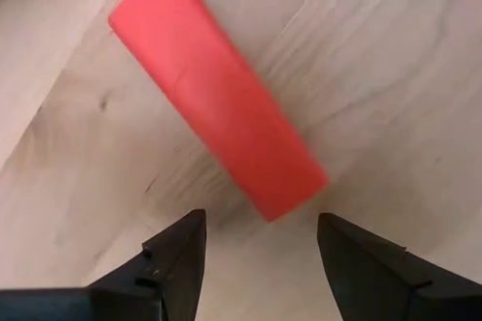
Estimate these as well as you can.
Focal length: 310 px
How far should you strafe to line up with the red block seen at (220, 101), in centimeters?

Around 1.5 centimeters to the left.

